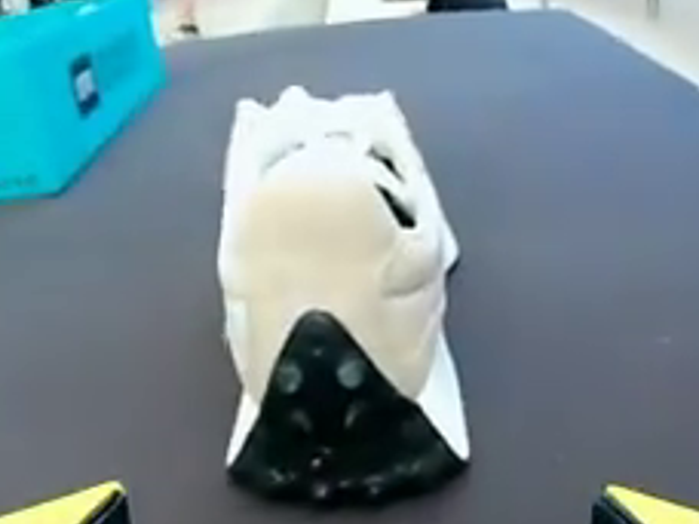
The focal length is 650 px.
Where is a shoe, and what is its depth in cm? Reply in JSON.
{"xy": [329, 252], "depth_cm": 20.1}
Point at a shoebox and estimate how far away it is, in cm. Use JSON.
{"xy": [1, 105], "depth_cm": 48.0}
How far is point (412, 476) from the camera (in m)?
0.223
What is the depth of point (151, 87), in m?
0.774
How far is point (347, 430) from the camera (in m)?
0.214
